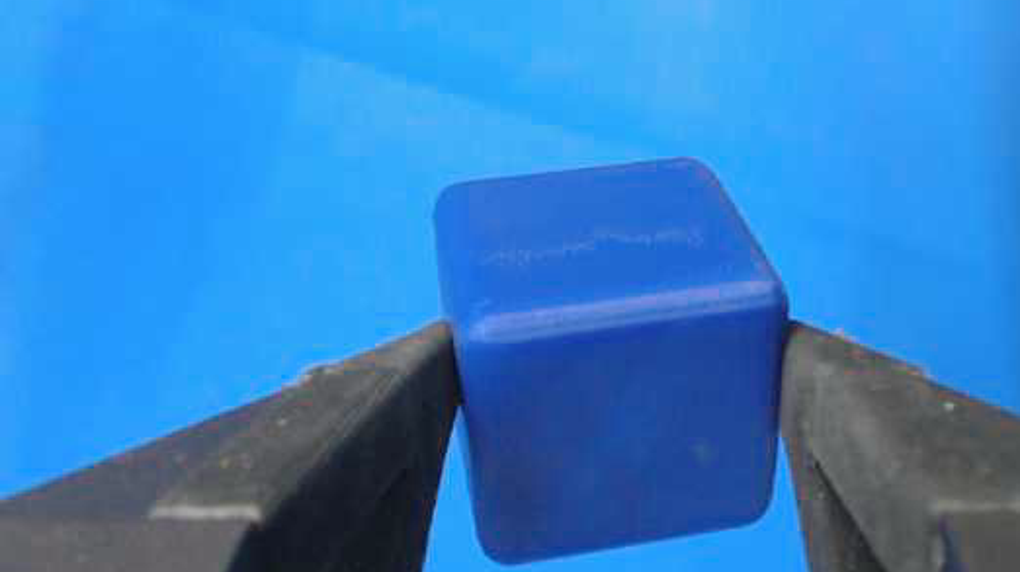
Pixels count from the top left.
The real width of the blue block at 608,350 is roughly four centimetres.
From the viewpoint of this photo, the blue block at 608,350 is fourteen centimetres away.
